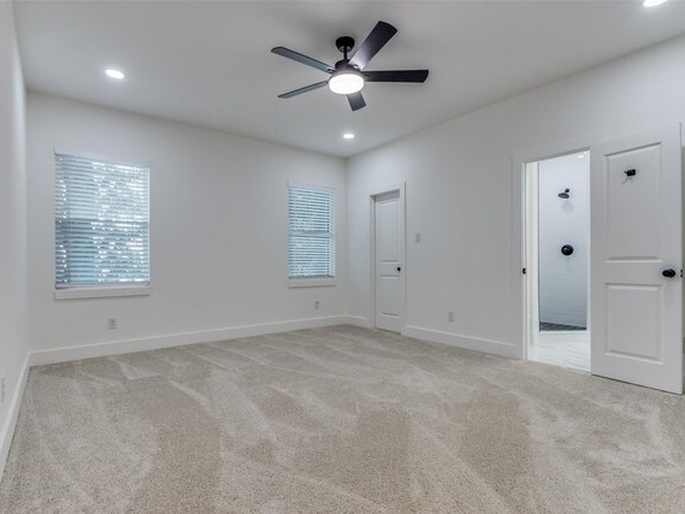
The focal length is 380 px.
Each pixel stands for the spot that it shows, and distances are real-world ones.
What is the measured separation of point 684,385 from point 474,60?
2.99 meters

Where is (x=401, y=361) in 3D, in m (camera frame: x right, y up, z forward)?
(0.58, -1.04, 3.78)

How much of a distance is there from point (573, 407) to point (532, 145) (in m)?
2.45

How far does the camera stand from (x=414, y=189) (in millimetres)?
4994

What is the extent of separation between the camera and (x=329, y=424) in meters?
2.33

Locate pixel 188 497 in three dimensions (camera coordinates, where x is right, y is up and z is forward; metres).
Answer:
(-0.66, -1.03, 1.60)

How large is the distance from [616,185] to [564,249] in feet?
9.70

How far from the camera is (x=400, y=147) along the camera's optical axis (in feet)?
17.1

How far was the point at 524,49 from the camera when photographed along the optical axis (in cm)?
303

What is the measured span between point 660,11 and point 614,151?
0.98 meters

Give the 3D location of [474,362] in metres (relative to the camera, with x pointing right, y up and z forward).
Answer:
(1.29, -1.03, 3.73)

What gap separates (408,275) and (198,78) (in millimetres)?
3310

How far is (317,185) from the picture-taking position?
5777 mm

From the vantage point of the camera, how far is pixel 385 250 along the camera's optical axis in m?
5.52

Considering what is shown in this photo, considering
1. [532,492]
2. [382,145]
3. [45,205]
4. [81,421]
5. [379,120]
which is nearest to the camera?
[532,492]

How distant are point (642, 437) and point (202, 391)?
2.86 meters

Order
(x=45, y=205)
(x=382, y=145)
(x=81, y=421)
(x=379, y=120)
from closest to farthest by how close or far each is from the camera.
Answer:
(x=81, y=421), (x=45, y=205), (x=379, y=120), (x=382, y=145)

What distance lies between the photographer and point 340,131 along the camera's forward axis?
15.9 ft

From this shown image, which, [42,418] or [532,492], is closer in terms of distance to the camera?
[532,492]

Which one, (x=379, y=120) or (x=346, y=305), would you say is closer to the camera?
(x=379, y=120)

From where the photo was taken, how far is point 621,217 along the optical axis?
3179 millimetres

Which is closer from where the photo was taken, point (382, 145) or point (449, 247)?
point (449, 247)

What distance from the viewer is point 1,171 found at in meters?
2.07
